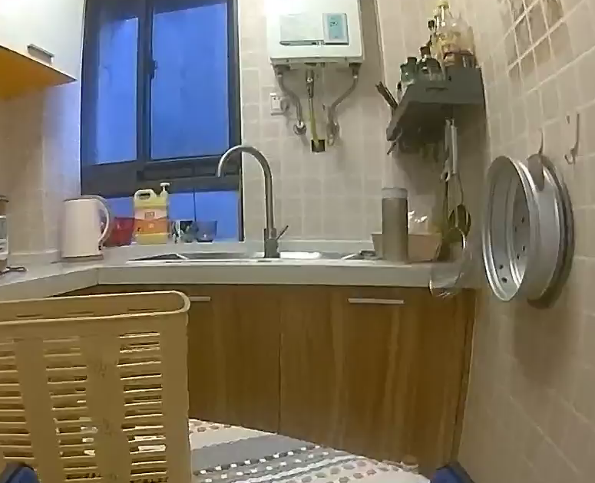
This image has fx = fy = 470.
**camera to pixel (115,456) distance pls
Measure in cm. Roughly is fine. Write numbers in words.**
twenty-five centimetres

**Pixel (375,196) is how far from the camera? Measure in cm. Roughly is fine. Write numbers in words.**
one hundred seventy-four centimetres

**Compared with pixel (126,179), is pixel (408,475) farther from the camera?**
no

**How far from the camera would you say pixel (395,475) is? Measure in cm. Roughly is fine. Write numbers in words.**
thirty-four centimetres

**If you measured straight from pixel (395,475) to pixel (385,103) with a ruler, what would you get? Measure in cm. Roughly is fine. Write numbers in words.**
one hundred fifty-seven centimetres

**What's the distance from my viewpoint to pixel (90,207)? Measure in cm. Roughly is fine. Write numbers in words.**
one hundred sixty centimetres

